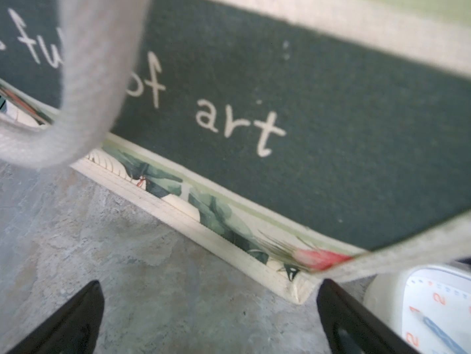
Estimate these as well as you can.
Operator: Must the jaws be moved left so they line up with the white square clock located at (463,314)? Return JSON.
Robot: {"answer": false}
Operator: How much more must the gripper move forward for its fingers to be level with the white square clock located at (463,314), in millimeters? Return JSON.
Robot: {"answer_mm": 9}
